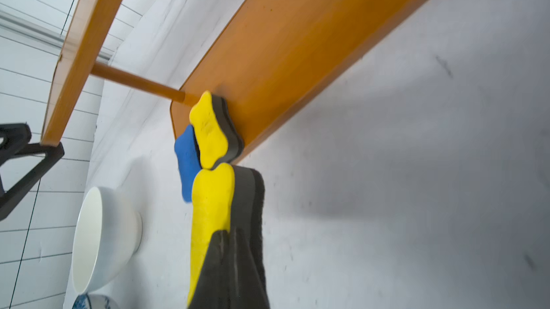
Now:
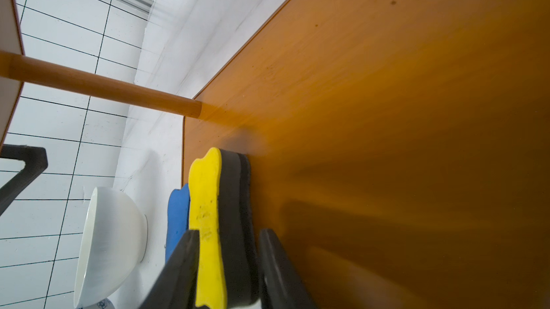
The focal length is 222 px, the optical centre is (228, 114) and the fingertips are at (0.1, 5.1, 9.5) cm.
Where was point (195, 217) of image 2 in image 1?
[201, 132]
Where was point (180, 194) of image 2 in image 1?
[184, 135]
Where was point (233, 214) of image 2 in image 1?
[223, 118]
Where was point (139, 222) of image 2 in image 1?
[134, 216]
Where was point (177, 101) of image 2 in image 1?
[170, 90]
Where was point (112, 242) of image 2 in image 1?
[114, 230]
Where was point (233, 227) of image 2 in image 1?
[224, 123]
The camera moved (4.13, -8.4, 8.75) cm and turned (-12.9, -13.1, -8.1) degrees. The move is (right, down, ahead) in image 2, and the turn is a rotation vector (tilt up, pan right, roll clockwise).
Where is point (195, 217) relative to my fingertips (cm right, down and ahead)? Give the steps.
In image 1: (201, 132)
Lens distortion: small
Without the rotation = (201, 132) rotated by (12.9, 13.1, 8.1) degrees = (253, 81)
Disparity in y = 81 - 217 = -136 px
Pixels from centre = 81 - 114 = -33 px
Depth = (focal length * move down - pixels from centre * move ahead) / disparity = (222 * (-8.4) - (-33) * 8.75) / (-136) = (-1864.8 - (-288.75)) / (-136) = -1576.05 / (-136) = 11.6 cm
Right of the camera: about -1.7 cm
Down from the camera: about 5.0 cm
Offset = (right, down, depth) - fingertips = (-1.7, 5.0, 11.6) - (0.1, 5.1, 9.5) = (-1.8, -0.1, 2.1) cm
Between the fingers? no
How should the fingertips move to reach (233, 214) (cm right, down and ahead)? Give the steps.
In image 1: (223, 118)
Lens distortion: small
Without the rotation = (223, 118) rotated by (12.9, 13.1, 8.1) degrees = (278, 70)
Disparity in y = 70 - 214 = -144 px
Pixels from centre = 70 - 114 = -44 px
Depth = (focal length * move down - pixels from centre * move ahead) / disparity = (222 * (-8.4) - (-44) * 8.75) / (-144) = (-1864.8 - (-385)) / (-144) = -1479.8 / (-144) = 10.3 cm
Right of the camera: about 0.3 cm
Down from the camera: about 4.3 cm
Offset = (right, down, depth) - fingertips = (0.3, 4.3, 10.3) - (0.1, 5.1, 9.5) = (0.2, -0.8, 0.8) cm
Between the fingers? maybe
